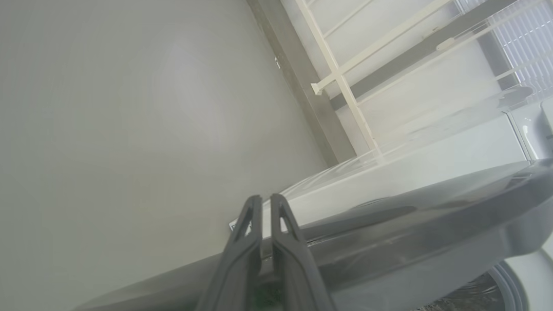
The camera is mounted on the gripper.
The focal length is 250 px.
1. What depth does the camera see point [136, 80] at? Use inches.
around 32.1 inches
2. checking depth order, point [101, 211] or point [121, 106] nearer the camera?
point [101, 211]
3. Tell me how far into the scene point [187, 44] sits, measured from the camera. Use inches.
around 42.6 inches
